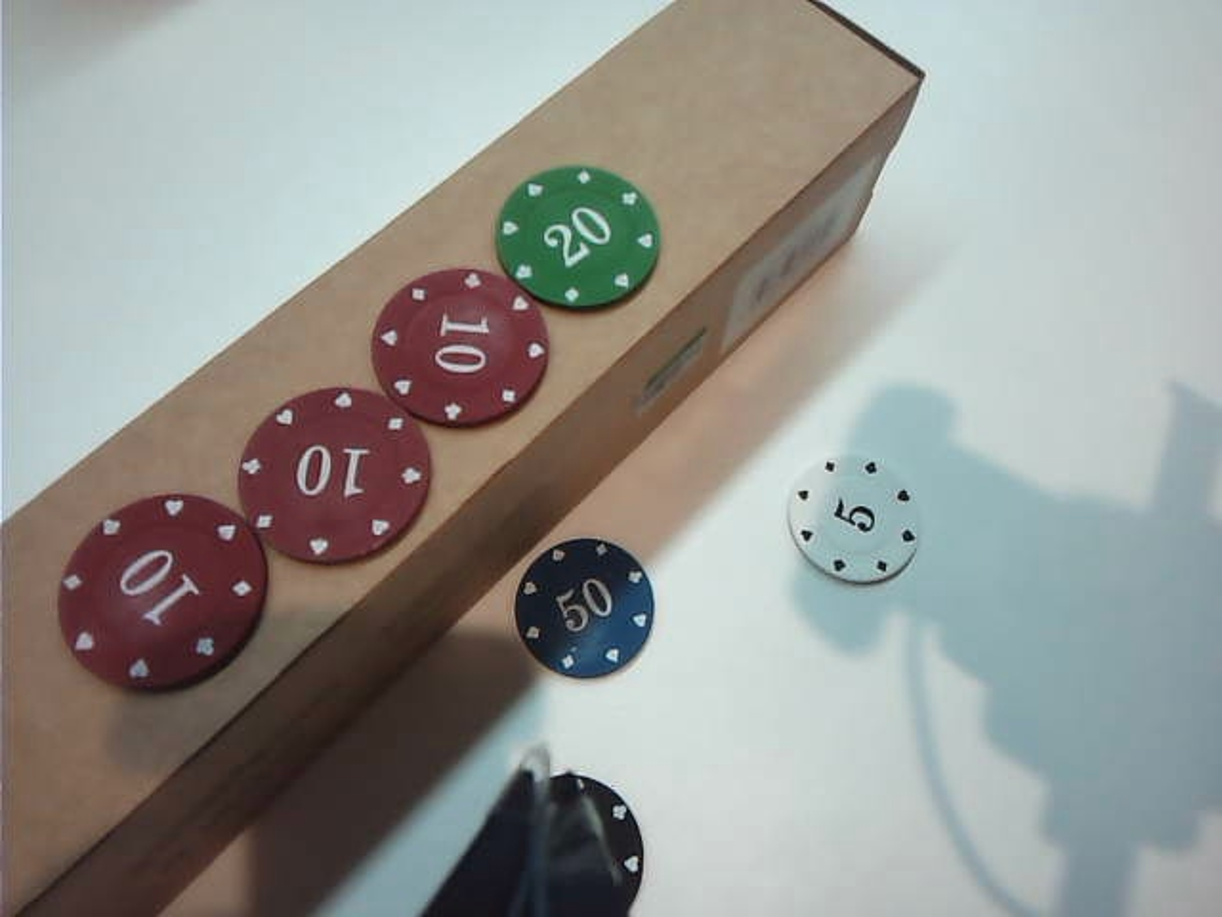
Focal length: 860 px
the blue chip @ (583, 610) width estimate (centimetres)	3.8
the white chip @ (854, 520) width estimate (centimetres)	3.8
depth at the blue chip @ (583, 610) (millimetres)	240
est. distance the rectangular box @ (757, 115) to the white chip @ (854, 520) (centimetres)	11.5
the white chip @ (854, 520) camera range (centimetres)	25.4
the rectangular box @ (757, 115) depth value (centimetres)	22.1
